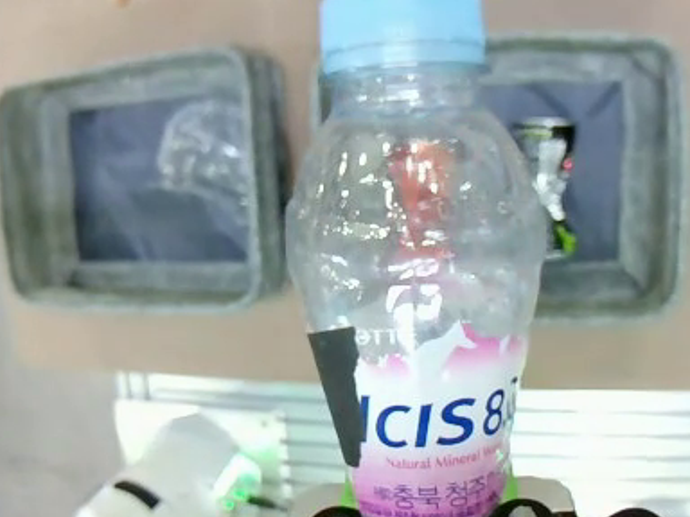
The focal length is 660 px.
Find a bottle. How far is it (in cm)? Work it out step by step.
Location: (414, 219)
Opposite edges: (309, 323), (529, 323)
Size in pixels = 529 − 309 = 220 px
Actual size ≈ 3.4 cm
Depth = focal length × actual size ÷ size in pixels = 660 × 3.4 ÷ 220 = 10.2 cm
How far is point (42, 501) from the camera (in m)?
1.94
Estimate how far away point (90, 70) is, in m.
0.51
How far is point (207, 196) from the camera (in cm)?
60.1
